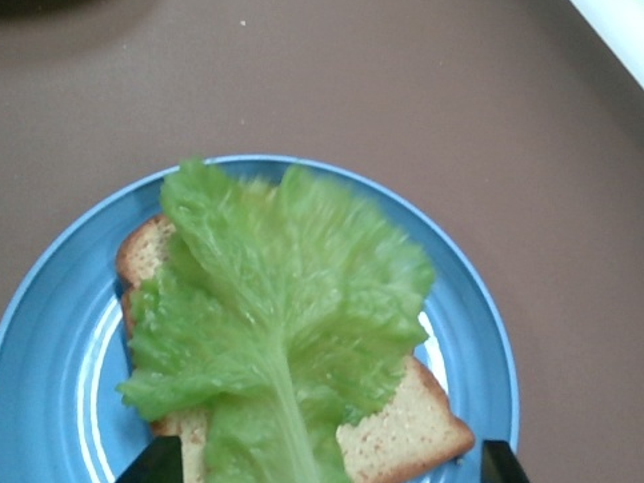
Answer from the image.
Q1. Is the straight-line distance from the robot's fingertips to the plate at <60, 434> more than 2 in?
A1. Yes.

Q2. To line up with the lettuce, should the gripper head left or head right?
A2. Left.

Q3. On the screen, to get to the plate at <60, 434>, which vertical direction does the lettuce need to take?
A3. Down.

